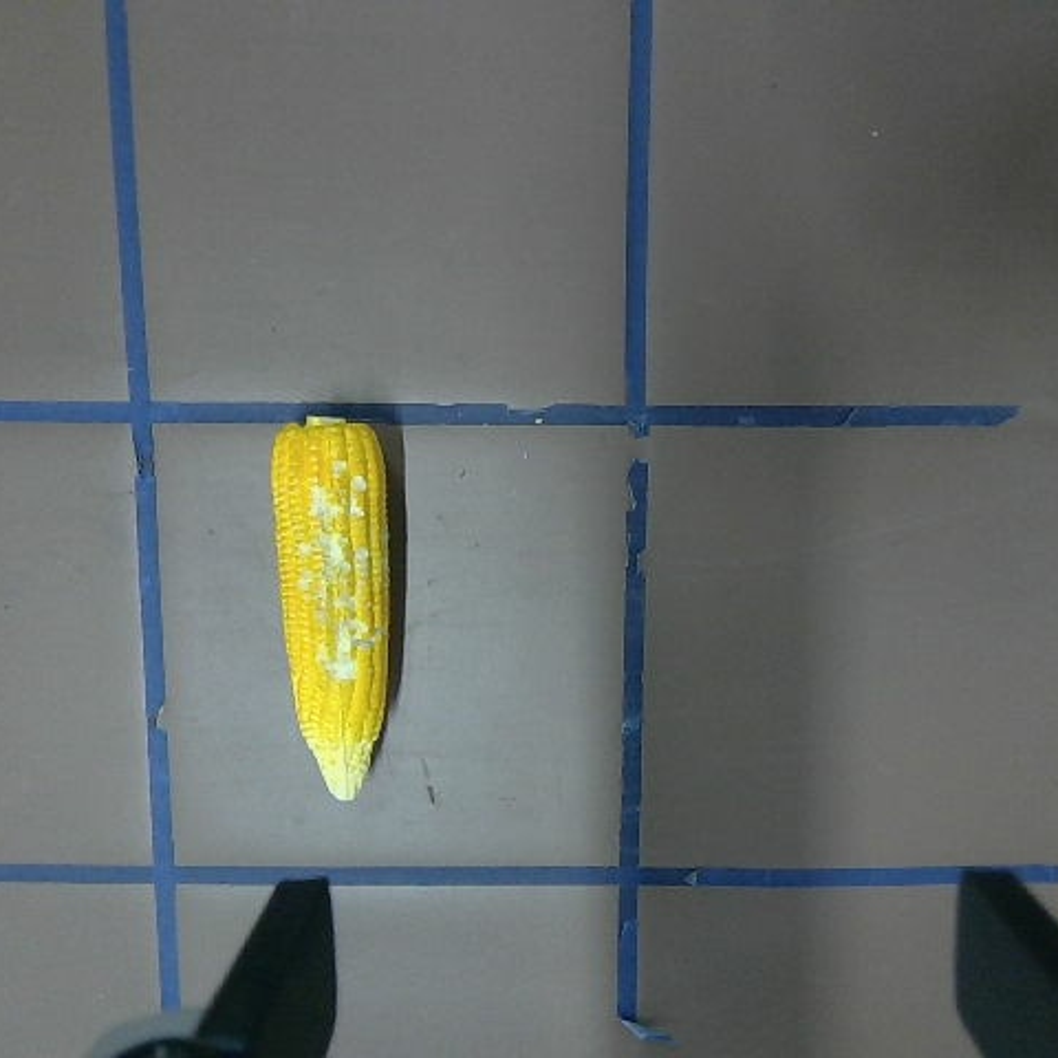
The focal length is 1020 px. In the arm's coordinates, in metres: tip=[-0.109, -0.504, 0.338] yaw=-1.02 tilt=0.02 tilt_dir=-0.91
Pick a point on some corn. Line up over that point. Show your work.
Corn: pixel (327, 463)
Going straight down, the gripper lands at: (575, 571)
Gap right in the image ≈ -0.109 m
Gap up in the image ≈ 0.058 m
Image right, in the arm's axes = (cos(yaw), sin(yaw)) = (cos(-1.02), sin(-1.02)) = (0.523, -0.852)
Image up, in the arm's axes = (-sin(yaw), cos(yaw)) = (0.852, 0.523)
Move = gap right × image right + gap up × image up = -0.109 × (0.523, -0.852) + 0.058 × (0.852, 0.523) = (-0.008, 0.123) m
Target = tip + move = (-0.109, -0.504) + (-0.008, 0.123) = (-0.117, -0.381) m
Distance to move = √((-0.008)² + 0.123²) = 0.123 m
Lined up to begin with (within 0.02 m)? 0.123 ≥ 0.02, so no
